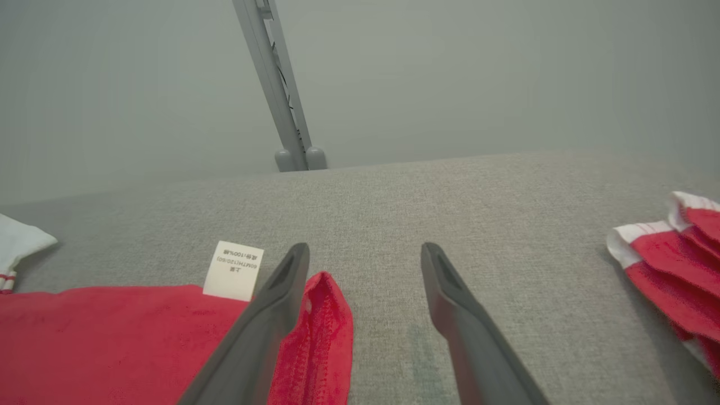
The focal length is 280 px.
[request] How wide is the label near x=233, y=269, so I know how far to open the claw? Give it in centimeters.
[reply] Approximately 2.5 cm
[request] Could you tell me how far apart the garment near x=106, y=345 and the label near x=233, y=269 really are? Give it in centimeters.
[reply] Approximately 7.7 cm
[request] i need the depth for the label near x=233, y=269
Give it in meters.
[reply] Approximately 0.153 m
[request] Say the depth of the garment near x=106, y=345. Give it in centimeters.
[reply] Approximately 14.4 cm
